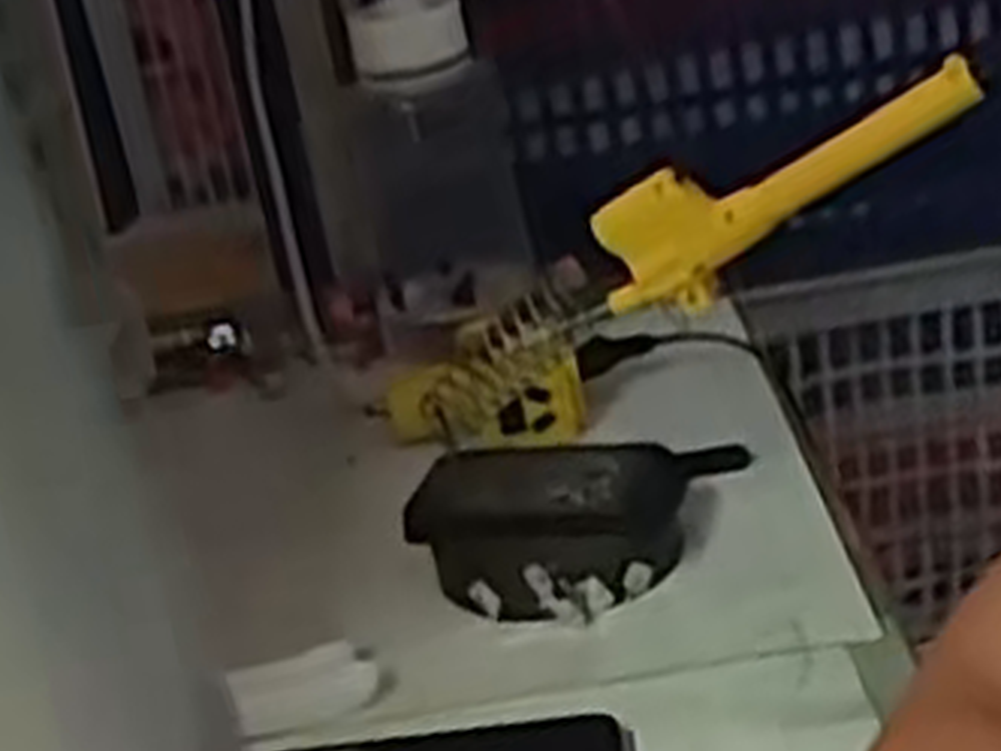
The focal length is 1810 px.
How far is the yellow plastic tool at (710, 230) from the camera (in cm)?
63.7
